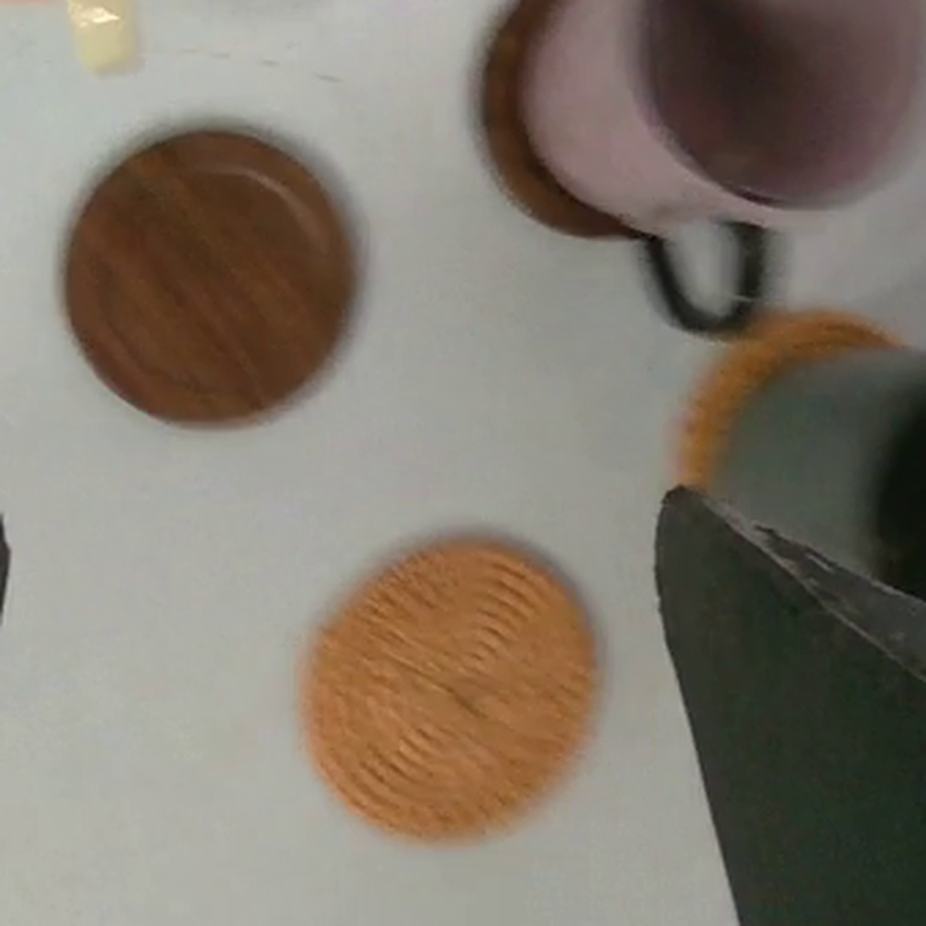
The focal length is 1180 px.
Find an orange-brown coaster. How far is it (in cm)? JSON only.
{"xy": [447, 697], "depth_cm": 39.0}
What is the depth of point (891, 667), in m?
0.086
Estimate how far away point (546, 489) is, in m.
0.399
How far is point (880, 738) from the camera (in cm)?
8.7
